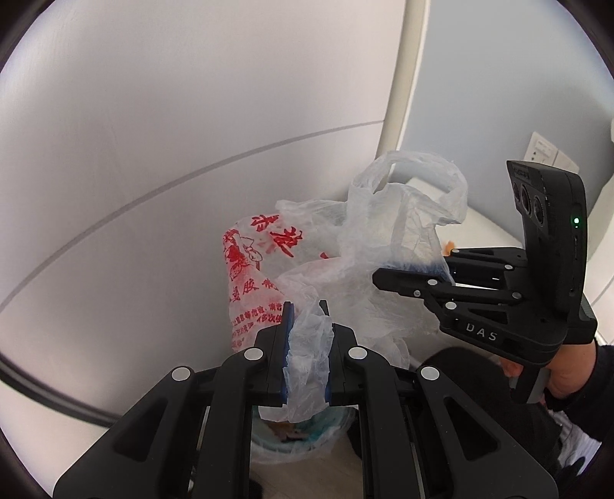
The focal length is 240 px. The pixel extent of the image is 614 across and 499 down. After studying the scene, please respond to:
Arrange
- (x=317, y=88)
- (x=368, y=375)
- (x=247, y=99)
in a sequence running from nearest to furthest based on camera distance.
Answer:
(x=368, y=375) < (x=247, y=99) < (x=317, y=88)

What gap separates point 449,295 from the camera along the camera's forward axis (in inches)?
4.79

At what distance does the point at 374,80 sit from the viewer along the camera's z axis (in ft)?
1.336

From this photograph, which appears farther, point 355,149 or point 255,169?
point 355,149

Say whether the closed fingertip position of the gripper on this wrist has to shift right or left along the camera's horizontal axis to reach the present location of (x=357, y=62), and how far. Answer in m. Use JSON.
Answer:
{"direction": "right", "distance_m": 0.101}

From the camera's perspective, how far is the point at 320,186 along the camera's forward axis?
0.486 meters

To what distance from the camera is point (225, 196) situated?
0.984ft

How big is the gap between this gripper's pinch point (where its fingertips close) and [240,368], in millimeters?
66

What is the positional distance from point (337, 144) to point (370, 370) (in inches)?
18.20

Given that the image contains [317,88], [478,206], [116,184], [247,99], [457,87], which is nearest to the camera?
[116,184]

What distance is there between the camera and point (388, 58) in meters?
0.386

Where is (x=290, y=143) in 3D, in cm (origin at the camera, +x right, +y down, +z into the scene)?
(-2.2, -17.0, 34.0)

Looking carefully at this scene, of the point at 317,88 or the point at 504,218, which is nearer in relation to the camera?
the point at 317,88

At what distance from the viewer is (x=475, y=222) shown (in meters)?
0.506

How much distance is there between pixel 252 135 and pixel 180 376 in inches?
11.33

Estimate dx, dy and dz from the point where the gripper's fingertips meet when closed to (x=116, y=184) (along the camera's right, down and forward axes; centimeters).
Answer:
(-18.5, -10.2, 3.8)

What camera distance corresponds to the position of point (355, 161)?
21.75 inches

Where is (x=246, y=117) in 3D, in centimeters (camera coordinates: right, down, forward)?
(-7.1, -16.7, 25.1)

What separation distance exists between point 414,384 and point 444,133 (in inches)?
28.22

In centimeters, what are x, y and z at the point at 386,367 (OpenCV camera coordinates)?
(2.7, 3.8, 6.8)

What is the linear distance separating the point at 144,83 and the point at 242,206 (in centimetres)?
22.7

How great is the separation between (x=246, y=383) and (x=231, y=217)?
0.296m

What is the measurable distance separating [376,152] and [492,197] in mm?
390

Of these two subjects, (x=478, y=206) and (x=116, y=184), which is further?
(x=478, y=206)

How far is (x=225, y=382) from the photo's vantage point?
6.1 cm

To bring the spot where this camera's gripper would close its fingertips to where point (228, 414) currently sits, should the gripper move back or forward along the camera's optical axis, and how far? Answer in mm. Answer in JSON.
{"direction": "back", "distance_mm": 81}

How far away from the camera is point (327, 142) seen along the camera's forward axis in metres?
0.415
